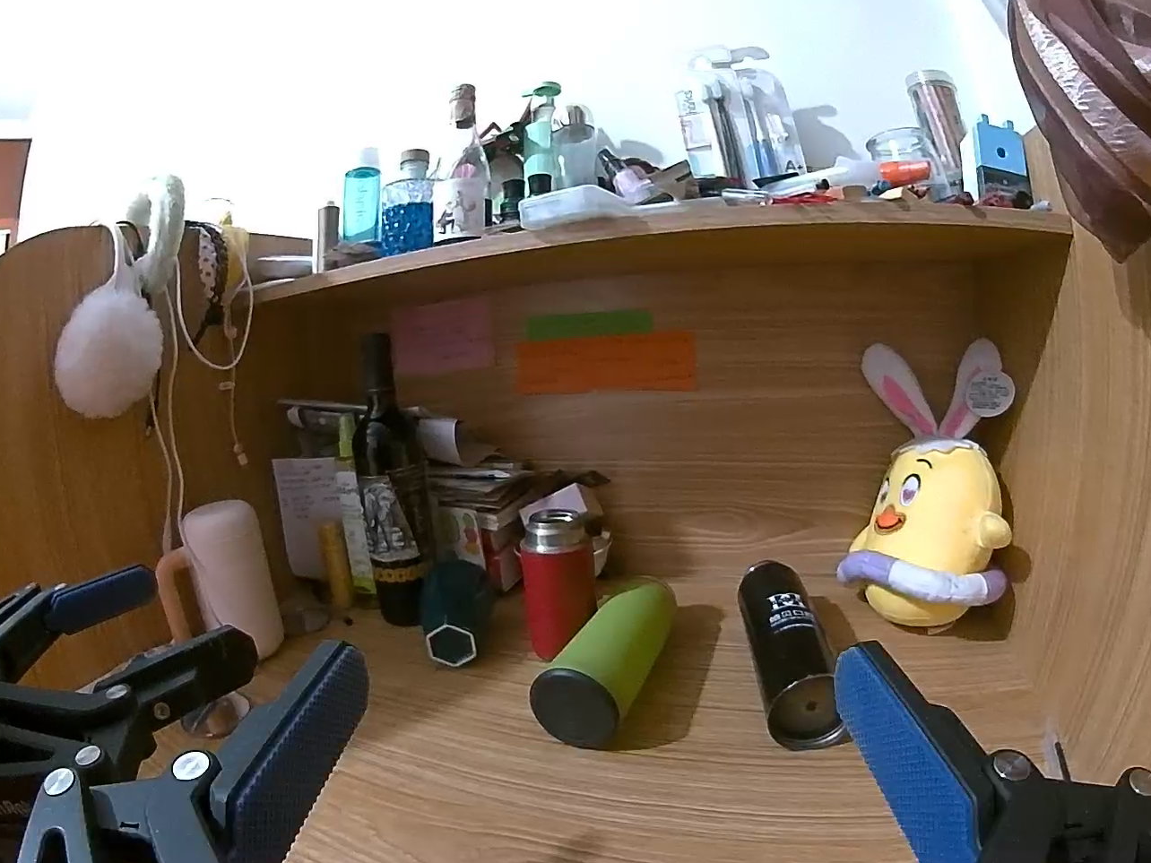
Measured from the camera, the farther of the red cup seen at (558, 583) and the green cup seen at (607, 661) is the red cup.
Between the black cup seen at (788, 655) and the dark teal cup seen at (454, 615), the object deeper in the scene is the dark teal cup.
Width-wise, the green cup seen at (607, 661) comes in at 6.2 cm.
